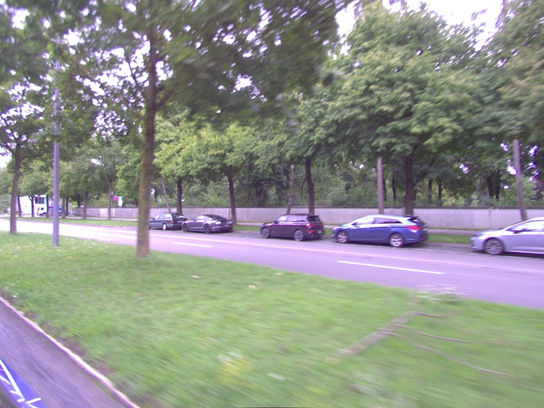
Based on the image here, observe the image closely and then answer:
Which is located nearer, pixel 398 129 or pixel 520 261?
pixel 520 261

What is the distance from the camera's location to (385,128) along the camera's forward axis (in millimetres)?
15913

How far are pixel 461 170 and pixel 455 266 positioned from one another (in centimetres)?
2748

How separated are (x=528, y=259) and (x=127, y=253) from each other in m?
13.6

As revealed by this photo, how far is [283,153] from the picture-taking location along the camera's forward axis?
2104 cm

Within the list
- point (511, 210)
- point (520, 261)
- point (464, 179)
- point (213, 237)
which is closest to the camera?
point (520, 261)

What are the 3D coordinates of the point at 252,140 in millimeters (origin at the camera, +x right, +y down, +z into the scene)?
(-1285, -4034, 22106)

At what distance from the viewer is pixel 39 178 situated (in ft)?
169

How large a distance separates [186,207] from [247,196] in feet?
31.7

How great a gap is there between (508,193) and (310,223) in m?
56.0

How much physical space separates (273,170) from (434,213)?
14.9 m

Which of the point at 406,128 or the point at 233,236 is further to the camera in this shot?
the point at 233,236

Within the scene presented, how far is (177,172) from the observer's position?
25697 millimetres

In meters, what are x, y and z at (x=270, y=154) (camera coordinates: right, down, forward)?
(-0.10, -2.88, 20.18)

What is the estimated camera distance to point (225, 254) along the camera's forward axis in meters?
12.1

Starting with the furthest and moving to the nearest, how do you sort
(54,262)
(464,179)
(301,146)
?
(464,179) → (301,146) → (54,262)

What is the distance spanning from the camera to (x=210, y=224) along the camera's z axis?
24.4 metres

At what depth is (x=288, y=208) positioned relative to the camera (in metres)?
38.7

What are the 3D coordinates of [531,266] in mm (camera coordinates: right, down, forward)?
(7839, 1827, 10173)

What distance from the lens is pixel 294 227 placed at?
1881 cm

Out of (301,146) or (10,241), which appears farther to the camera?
(301,146)

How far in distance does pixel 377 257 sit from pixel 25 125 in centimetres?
1484

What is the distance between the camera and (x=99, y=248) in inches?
436
